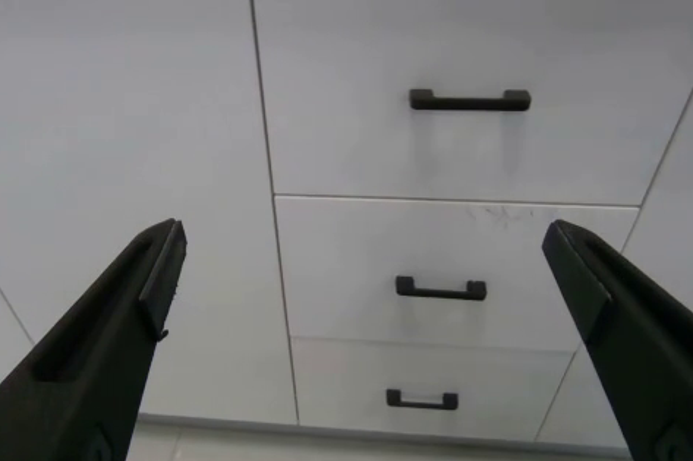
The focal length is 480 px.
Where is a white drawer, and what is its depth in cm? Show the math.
Pixel: (503, 381)
Opposite edges: (297, 383), (553, 397)
Span in pixels = sqrt((553 - 297)**2 + (397 - 383)**2) = 256 px
Actual span ~ 36.2 cm
Depth = focal length * actual span / span in pixels = 480 * 36.2 / 256 = 67.9 cm
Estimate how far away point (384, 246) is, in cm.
52.9
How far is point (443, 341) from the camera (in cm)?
61.5
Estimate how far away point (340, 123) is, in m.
0.445
